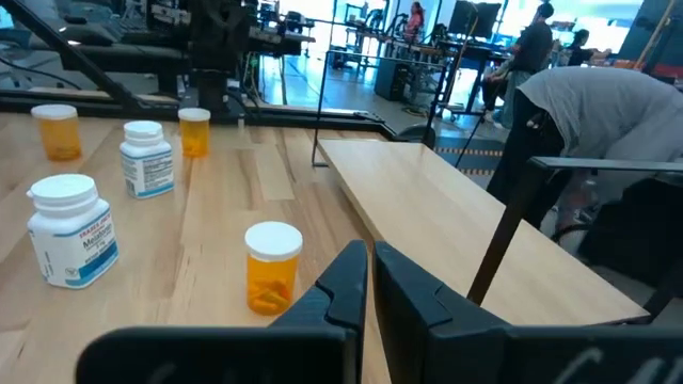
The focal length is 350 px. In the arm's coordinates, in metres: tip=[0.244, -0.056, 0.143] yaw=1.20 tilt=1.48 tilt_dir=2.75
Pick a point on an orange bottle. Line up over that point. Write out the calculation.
Orange bottle: pixel (271, 266)
Where the gripper would land: below the image
Error right in the image ≈ -0.047 m
Error up in the image ≈ 0.122 m
Image right, in the arm's axes = (cos(yaw), sin(yaw)) = (cos(1.20), sin(1.20)) = (0.362, 0.932)
Image up, in the arm's axes = (-sin(yaw), cos(yaw)) = (-0.932, 0.362)
Move = error right · image right + error up · image up = -0.047 · (0.362, 0.932) + 0.122 · (-0.932, 0.362) = (-0.131, 0.000) m
New position = tip + move = (0.244, -0.056) + (-0.131, 0.000) = (0.113, -0.056) m
Distance to move = √((-0.131)² + 0.000²) = 0.131 m
Already lined up (within 0.02 m)? 0.131 ≥ 0.02, so no
